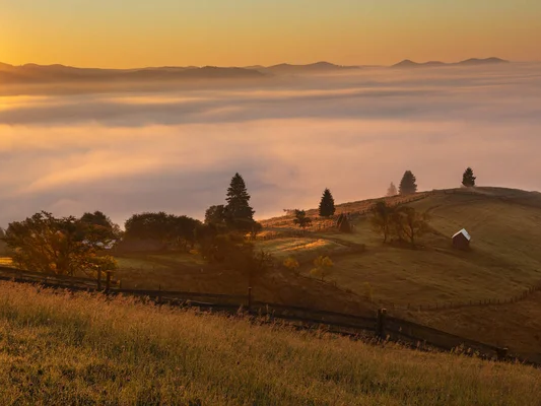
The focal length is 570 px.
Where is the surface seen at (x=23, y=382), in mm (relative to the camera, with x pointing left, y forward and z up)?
(3844, 8799, -2793)

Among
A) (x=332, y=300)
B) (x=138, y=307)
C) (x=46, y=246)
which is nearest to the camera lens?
(x=138, y=307)

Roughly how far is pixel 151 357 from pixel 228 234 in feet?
211

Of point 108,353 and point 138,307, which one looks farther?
point 138,307

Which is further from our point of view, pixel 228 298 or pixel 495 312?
pixel 495 312

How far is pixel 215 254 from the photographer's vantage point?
72.5 meters

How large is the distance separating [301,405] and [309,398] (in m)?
0.34

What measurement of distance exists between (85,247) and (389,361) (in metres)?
37.5

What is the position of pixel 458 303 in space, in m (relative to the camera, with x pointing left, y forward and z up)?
(-22.55, 68.45, -12.14)

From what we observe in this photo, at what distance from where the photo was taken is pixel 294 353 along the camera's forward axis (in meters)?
13.9

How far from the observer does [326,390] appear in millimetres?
10684

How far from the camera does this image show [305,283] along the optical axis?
6383cm

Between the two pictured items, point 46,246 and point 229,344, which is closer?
point 229,344

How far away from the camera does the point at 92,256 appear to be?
4745 cm

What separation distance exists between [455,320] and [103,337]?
189ft

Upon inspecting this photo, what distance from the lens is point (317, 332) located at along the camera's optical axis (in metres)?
19.0

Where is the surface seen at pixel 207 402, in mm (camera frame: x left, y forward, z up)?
(974, 8770, -3087)

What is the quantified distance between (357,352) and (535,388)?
4.41 meters

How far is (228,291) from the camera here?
6095cm

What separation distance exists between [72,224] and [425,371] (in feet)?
125

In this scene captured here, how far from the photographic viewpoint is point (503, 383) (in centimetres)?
1399

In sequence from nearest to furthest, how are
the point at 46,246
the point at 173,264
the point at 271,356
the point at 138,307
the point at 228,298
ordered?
the point at 271,356
the point at 138,307
the point at 228,298
the point at 46,246
the point at 173,264

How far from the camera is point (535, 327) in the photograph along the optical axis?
63974mm
